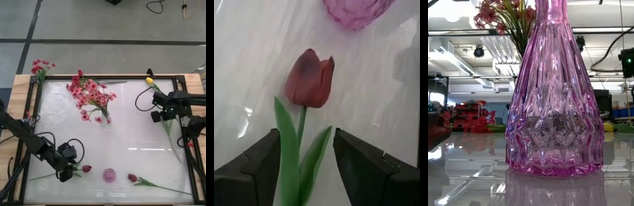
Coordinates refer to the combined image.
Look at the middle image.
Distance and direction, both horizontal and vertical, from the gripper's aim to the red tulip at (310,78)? right by 0.004 meters and up by 0.026 meters
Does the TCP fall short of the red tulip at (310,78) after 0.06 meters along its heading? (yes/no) no
